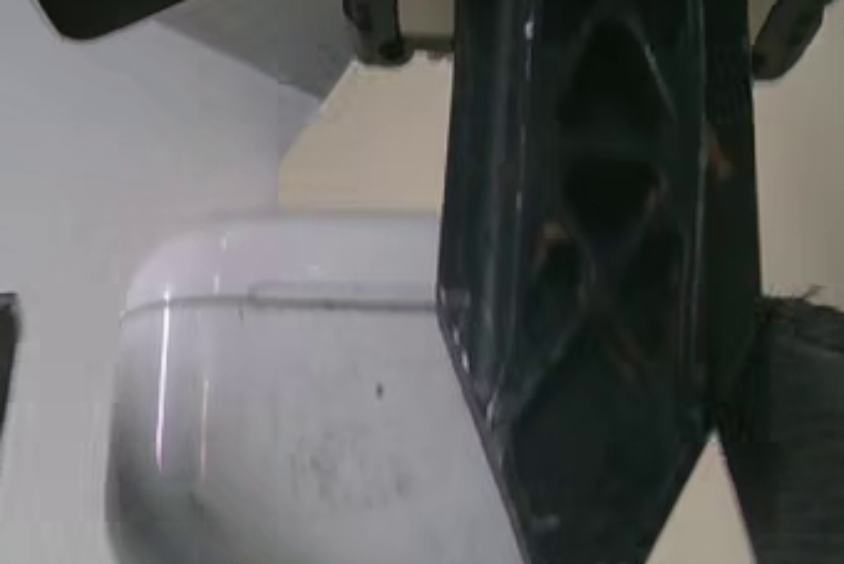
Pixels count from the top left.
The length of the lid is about 2.8 centimeters.
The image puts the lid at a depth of 8.9 centimeters.
